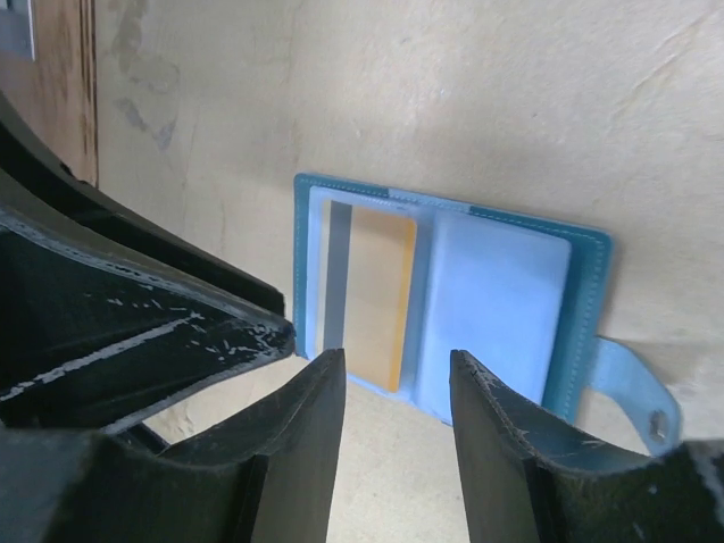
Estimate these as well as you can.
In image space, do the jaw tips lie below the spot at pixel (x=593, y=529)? no
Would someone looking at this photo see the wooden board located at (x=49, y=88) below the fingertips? no
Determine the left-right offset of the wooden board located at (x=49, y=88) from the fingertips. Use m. 0.266 metres to the left
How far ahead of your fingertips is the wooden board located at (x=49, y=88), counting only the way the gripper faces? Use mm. 279 millimetres
